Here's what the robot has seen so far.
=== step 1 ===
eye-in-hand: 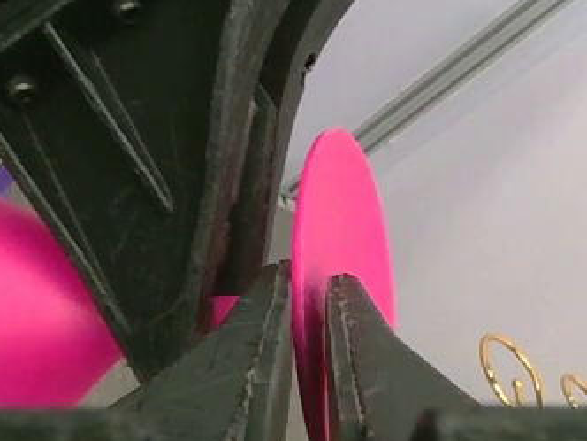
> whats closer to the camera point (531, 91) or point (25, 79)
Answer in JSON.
{"result": "point (25, 79)"}
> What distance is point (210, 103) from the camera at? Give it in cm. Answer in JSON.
{"result_cm": 16}
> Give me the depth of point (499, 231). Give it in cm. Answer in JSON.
{"result_cm": 87}
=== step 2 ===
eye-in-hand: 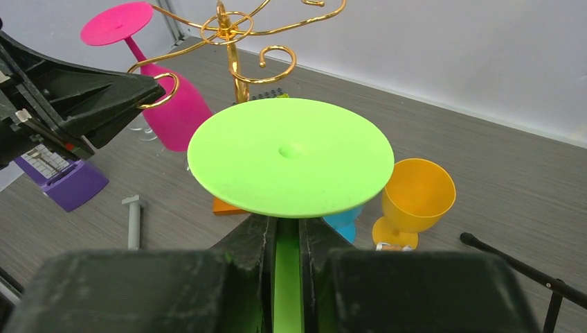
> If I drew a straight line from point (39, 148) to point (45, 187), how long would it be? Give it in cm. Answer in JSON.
{"result_cm": 8}
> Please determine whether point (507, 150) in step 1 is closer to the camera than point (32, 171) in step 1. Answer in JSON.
{"result": false}
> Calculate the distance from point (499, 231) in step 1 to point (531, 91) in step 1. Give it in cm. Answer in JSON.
{"result_cm": 17}
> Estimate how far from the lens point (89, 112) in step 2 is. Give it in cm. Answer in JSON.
{"result_cm": 23}
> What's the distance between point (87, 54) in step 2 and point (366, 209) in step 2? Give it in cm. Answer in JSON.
{"result_cm": 78}
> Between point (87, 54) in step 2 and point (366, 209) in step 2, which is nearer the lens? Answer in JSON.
{"result": "point (366, 209) in step 2"}
